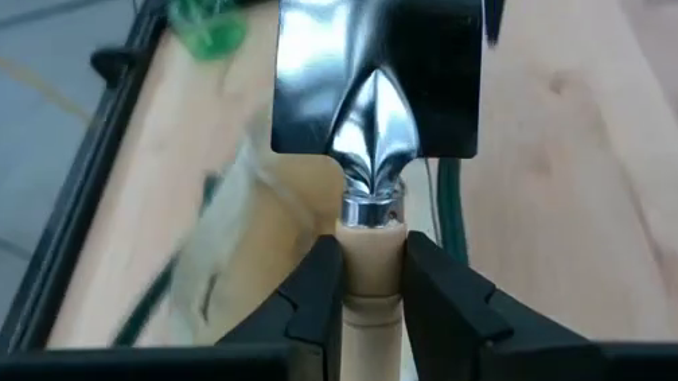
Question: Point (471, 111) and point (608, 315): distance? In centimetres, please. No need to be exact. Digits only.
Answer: 25

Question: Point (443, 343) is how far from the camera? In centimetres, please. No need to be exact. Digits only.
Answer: 7

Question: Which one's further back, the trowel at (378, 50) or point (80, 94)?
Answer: point (80, 94)

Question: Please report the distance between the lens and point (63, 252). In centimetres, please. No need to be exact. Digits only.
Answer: 42

